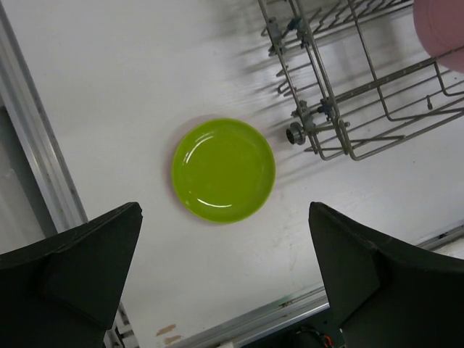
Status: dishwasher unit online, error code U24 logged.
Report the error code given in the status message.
U24
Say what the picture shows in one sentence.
A camera between two dark gripper fingers looks down at a round green plate on a pale surface beside a metal wire rack.
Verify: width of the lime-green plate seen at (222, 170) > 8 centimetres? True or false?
true
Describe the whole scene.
A lime-green plate lies on a pale, flat surface, with a metal wire rack to its upper right and part of a pink object at the right edge. Metal rails run along the left and bottom of the surface. Two dark gripper fingers reach in from the lower corners.
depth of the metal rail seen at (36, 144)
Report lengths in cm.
39.1 centimetres
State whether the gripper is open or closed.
open
